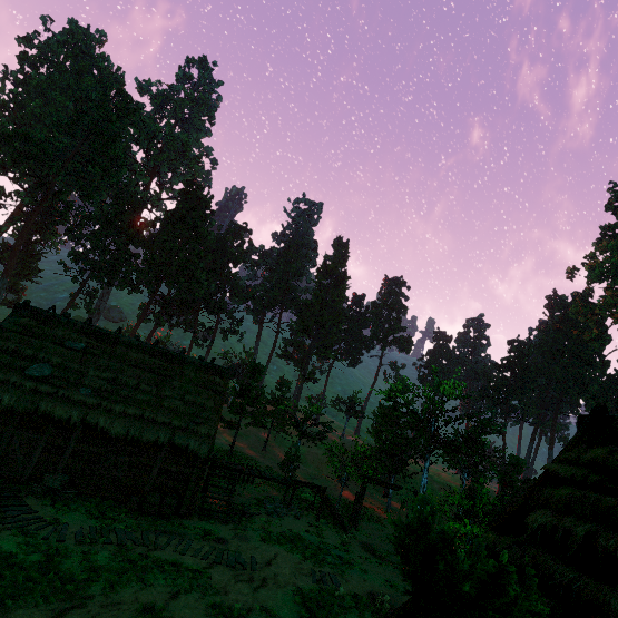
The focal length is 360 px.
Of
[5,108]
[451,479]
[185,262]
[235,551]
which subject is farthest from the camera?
[5,108]

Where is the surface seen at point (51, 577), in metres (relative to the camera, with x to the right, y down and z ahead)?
(-7.39, 7.73, 10.52)

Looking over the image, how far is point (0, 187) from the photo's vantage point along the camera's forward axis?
3660cm

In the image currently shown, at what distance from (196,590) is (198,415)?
30.7 ft

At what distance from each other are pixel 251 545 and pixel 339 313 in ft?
146

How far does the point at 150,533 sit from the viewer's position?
49.5 ft

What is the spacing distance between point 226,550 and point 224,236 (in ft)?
161

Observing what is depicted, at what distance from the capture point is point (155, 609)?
10297 mm

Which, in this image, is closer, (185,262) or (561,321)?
(185,262)

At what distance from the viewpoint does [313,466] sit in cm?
4438

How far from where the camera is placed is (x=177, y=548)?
1432 centimetres

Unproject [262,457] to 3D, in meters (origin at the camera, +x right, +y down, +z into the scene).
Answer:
(-5.06, 16.19, 39.06)

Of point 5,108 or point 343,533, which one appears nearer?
point 343,533

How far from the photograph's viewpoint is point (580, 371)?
2101 inches

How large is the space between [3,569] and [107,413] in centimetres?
780

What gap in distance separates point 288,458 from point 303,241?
43.7 metres

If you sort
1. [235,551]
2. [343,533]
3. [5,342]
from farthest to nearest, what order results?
1. [343,533]
2. [5,342]
3. [235,551]

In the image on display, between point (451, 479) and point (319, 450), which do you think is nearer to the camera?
point (319, 450)

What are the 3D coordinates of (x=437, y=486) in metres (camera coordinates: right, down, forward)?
(17.08, 23.57, 46.64)

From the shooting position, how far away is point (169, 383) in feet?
68.7

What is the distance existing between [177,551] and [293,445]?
1595 centimetres

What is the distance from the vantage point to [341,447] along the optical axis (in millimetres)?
26263

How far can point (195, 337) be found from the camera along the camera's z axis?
4841cm
